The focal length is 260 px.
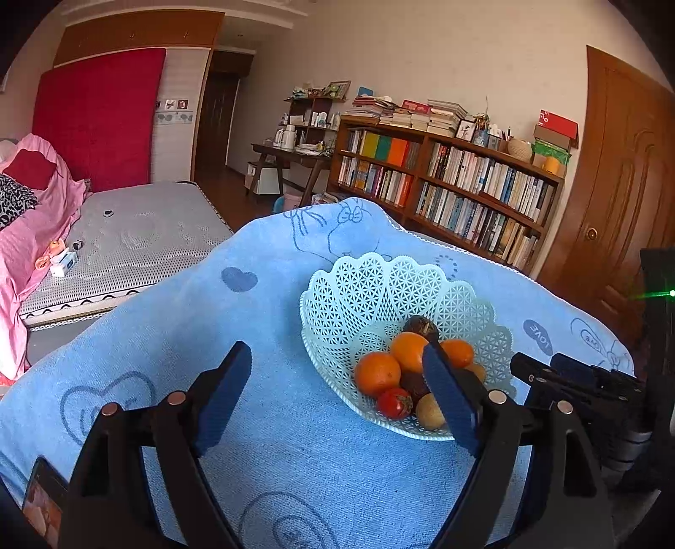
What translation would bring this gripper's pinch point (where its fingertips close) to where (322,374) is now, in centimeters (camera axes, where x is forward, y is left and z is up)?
(3.0, 0.8, -2.8)

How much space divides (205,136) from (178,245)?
172.33 inches

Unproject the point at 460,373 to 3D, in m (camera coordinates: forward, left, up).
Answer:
(0.081, -0.045, -0.034)

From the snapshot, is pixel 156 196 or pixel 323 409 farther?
pixel 156 196

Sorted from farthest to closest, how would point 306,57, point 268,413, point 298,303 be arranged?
point 306,57 > point 298,303 > point 268,413

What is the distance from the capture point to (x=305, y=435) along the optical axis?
165mm

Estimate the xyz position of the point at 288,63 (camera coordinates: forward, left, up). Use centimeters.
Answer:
(262.3, 63.8, 293.2)

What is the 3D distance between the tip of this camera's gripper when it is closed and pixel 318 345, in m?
0.085

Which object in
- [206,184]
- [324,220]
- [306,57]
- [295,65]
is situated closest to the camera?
[324,220]

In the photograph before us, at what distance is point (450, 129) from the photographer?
117.3 centimetres

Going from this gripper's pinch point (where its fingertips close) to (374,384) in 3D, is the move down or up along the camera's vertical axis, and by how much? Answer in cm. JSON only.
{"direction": "down", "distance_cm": 4.9}

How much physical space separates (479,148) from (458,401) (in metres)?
1.435

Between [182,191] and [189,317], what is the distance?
200.8cm

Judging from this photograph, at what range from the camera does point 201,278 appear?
215 millimetres

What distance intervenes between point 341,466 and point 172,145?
3674mm

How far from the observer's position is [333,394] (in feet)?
0.660

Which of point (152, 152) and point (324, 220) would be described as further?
point (152, 152)

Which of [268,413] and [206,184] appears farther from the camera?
[206,184]

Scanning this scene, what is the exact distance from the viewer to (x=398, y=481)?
0.140 meters

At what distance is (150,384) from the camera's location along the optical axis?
0.430 ft

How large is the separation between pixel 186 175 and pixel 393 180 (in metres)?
2.791

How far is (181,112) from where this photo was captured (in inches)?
95.14

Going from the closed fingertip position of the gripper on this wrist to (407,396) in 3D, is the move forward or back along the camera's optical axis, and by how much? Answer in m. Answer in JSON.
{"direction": "forward", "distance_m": 0.043}

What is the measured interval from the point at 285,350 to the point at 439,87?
5.940 ft

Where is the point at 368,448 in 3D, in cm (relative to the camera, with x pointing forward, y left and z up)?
(16.3, -2.5, -12.7)

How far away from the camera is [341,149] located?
1.905m

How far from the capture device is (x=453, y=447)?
0.166 m
